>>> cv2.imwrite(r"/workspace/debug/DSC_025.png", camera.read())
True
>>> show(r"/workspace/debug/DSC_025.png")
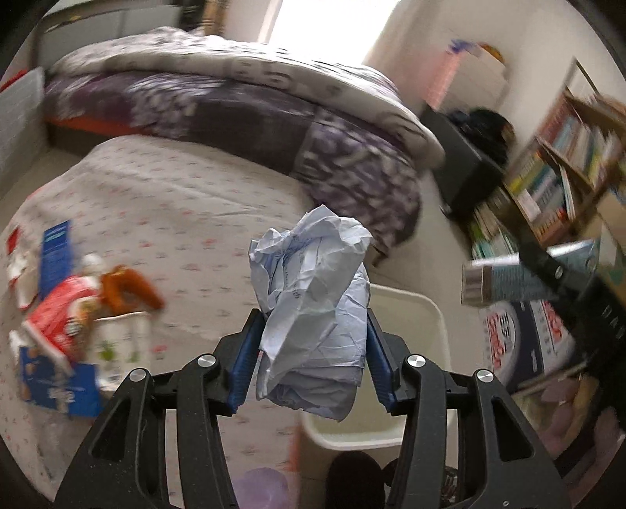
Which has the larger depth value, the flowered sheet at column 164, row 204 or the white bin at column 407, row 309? the white bin
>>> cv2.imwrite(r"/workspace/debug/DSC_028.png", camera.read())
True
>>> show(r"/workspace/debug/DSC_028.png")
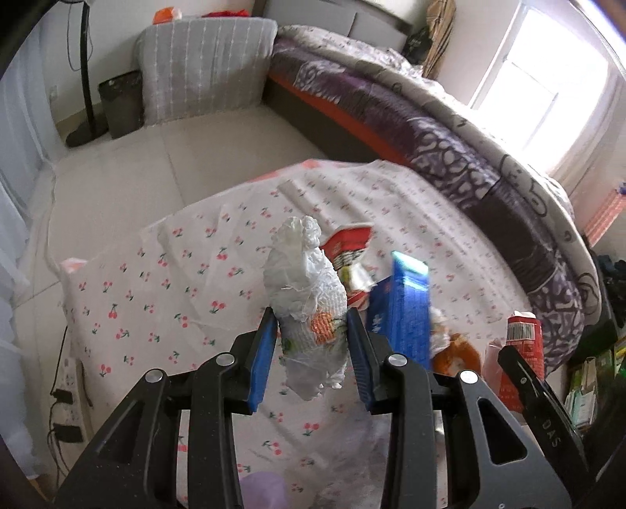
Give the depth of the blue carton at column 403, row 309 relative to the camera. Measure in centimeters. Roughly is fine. roughly 25cm
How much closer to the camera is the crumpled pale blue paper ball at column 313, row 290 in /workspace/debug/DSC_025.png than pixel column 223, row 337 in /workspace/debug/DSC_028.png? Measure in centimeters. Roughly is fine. 13cm
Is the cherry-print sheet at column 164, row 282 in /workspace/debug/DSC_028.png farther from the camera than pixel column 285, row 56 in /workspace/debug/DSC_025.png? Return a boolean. false
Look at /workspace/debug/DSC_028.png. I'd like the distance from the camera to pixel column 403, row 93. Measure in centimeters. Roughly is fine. roughly 69cm
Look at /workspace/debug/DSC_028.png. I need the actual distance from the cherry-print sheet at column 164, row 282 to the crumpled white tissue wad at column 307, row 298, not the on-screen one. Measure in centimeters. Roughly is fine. roughly 21cm
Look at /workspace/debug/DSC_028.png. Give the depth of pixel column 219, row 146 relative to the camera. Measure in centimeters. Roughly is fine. roughly 84cm
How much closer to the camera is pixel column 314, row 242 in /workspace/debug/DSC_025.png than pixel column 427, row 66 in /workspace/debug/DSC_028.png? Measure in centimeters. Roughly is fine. 159cm
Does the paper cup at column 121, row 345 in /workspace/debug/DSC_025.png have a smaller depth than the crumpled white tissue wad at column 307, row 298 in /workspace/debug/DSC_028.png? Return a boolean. false
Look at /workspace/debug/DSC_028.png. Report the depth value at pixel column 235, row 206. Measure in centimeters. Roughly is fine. roughly 32cm
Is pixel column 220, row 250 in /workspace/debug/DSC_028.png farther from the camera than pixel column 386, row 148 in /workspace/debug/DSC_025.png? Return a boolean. false
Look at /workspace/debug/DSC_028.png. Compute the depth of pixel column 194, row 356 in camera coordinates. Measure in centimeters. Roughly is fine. roughly 20cm
